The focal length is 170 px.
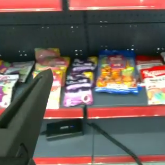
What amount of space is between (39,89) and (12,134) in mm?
35

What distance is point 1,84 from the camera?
2.430 feet

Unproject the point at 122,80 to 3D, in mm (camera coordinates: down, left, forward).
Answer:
(-7, -155, 654)

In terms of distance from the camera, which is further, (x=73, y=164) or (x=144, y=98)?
(x=73, y=164)

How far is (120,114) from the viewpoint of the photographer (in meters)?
0.627

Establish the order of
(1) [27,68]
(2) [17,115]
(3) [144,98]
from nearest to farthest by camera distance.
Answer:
(2) [17,115] → (3) [144,98] → (1) [27,68]

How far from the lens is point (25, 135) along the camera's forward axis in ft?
0.284

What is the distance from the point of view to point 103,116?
0.631 metres

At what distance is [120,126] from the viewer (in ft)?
3.205

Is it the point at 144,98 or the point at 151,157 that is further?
the point at 151,157

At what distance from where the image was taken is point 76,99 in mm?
640

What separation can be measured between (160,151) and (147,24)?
65.2cm

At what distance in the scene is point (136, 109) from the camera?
0.614 meters

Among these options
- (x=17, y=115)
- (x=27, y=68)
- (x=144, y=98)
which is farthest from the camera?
(x=27, y=68)

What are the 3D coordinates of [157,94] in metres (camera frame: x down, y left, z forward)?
(0.046, -0.279, 0.614)

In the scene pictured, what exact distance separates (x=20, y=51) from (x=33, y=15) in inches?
7.95

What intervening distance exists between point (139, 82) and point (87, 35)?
0.296 metres

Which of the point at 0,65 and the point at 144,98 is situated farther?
the point at 0,65

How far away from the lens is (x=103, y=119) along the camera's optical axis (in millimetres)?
1016

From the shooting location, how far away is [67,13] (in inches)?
27.04

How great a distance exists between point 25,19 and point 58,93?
32.5 cm

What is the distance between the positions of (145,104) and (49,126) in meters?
0.579

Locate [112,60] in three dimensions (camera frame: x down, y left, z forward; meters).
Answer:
(-0.090, -0.128, 0.724)
